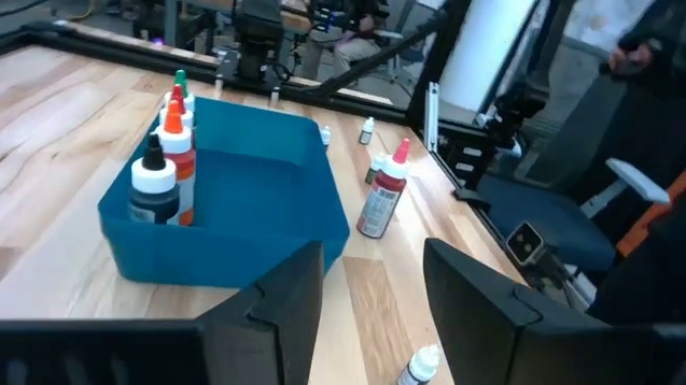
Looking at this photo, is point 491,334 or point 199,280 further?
point 199,280

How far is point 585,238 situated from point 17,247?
1.563 meters

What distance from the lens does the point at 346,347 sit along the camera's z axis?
0.281 m

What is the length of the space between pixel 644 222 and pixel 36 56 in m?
2.407

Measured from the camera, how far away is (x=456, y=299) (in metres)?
0.080

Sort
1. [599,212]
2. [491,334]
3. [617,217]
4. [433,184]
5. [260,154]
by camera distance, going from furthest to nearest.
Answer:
[617,217], [599,212], [433,184], [260,154], [491,334]

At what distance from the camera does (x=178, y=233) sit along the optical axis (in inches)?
9.68

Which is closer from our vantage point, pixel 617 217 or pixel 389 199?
pixel 389 199

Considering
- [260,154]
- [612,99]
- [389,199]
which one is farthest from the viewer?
[612,99]

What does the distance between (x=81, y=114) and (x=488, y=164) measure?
2.737 ft

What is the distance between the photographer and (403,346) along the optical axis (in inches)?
11.65

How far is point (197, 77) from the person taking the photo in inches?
26.73

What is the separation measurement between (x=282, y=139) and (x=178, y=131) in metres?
0.209

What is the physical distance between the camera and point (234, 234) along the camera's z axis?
255mm

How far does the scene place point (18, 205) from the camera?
30.6 cm

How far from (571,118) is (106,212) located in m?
1.994

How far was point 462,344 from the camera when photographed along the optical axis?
78 mm

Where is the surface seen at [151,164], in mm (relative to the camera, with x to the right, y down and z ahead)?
(-130, -19, 237)

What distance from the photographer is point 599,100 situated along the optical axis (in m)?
1.668

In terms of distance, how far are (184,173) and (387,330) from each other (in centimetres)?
22.3

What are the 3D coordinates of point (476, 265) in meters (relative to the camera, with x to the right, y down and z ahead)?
(0.032, 0.018, 0.083)

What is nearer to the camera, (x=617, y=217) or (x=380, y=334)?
(x=380, y=334)

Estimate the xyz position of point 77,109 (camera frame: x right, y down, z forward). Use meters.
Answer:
(-0.359, -0.113, 0.469)
